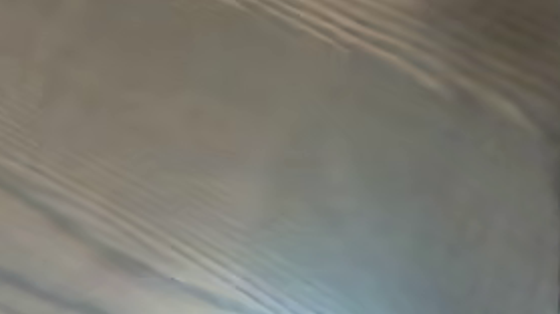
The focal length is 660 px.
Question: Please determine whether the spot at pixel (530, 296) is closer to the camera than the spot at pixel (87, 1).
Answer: yes

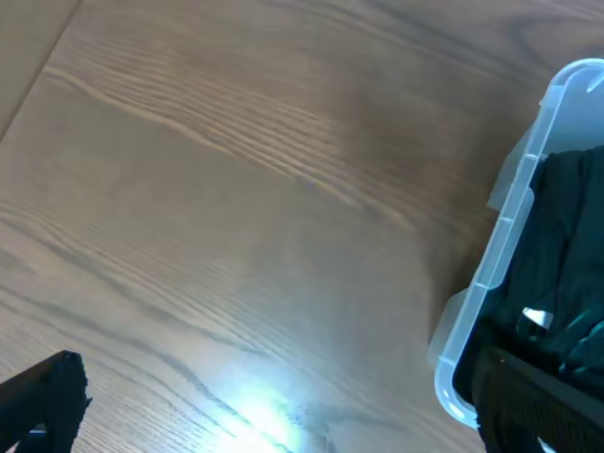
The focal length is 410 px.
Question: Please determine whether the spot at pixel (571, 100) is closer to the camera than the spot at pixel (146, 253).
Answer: yes

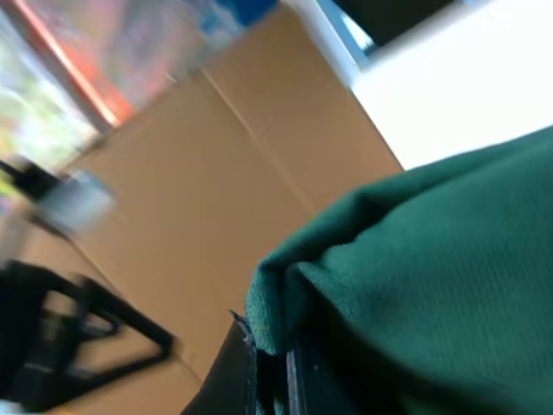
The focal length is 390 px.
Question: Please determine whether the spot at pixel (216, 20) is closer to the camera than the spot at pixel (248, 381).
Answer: no

